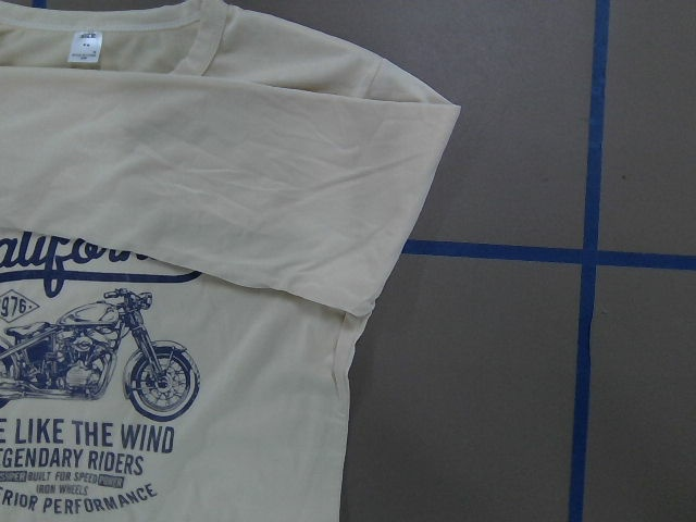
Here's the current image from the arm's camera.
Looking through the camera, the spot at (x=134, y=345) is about 0.345 meters away.
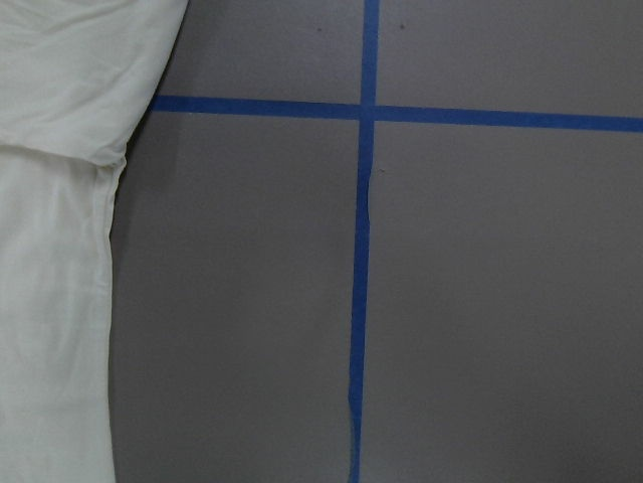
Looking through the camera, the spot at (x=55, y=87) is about 0.284 meters away.
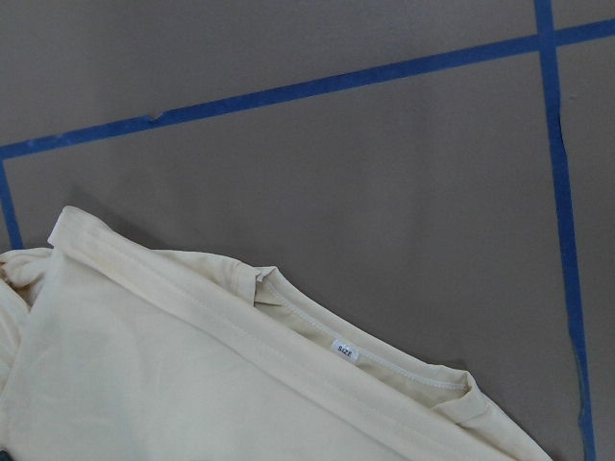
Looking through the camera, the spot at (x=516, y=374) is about 0.308 meters away.
